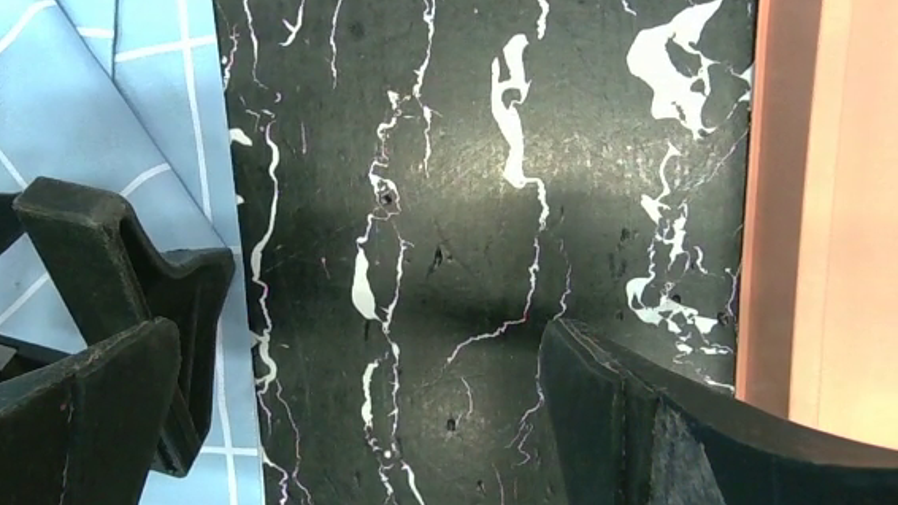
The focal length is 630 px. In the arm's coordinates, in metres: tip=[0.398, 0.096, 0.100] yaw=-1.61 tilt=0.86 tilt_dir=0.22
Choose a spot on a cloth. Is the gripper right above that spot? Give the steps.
Cloth: pixel (49, 38)
Going straight down, the gripper lands at: (428, 294)
Offset right in the image ≈ -0.155 m
Offset up in the image ≈ 0.101 m
Image right, in the arm's axes = (cos(yaw), sin(yaw)) = (cos(-1.61), sin(-1.61)) = (-0.039, -0.999)
Image up, in the arm's axes = (-sin(yaw), cos(yaw)) = (0.999, -0.039)
Move = offset right · image right + offset up · image up = -0.155 · (-0.039, -0.999) + 0.101 · (0.999, -0.039) = (0.107, 0.151) m
New position = tip + move = (0.398, 0.096) + (0.107, 0.151) = (0.505, 0.247) m
Distance to move = √(0.107² + 0.151²) = 0.185 m
Lined up (within 0.02 m)? 0.185 ≥ 0.02, so no
